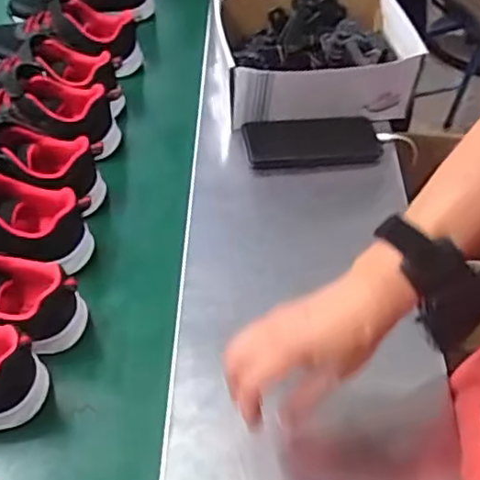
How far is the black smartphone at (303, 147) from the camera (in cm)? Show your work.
Edges: (245, 148), (381, 142)
Actual size across the view ~ 16.3 cm
Apparent size = sqrt((381 - 245)**2 + (148 - 142)**2) = 136 px
Focal length ~ 610 px
Depth = focal length * actual size / apparent size = 610 * 16.3 / 136 = 73.1 cm
